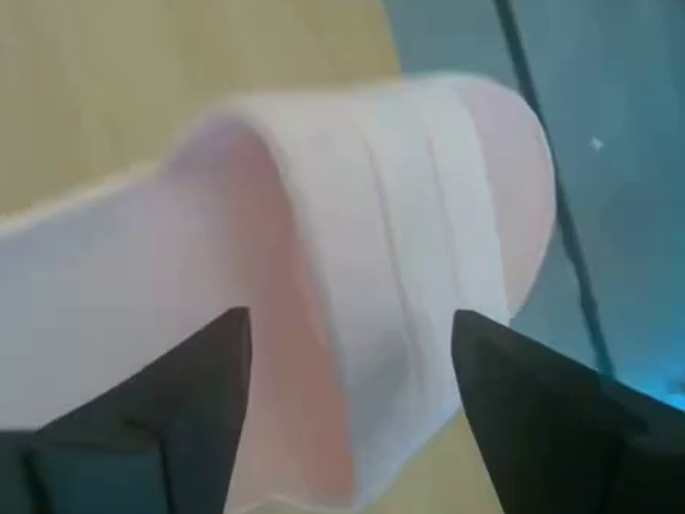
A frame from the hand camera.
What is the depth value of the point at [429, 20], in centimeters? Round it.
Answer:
169 cm
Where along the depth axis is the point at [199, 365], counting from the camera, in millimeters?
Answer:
80 mm
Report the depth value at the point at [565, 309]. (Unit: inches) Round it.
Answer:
80 in
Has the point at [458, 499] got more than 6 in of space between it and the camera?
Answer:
yes
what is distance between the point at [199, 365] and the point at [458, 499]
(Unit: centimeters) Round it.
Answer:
39 cm
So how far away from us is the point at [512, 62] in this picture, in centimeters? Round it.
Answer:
188 cm
